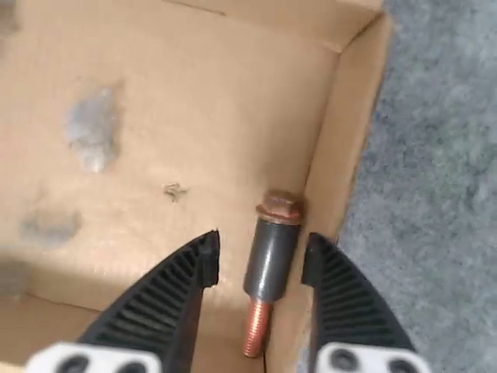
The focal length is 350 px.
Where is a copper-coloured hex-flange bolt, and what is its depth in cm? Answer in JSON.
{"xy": [280, 211], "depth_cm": 15.1}
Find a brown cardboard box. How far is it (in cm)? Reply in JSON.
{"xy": [247, 99], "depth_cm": 15.8}
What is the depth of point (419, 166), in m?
0.161
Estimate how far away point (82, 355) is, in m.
0.071
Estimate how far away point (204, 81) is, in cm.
15.8
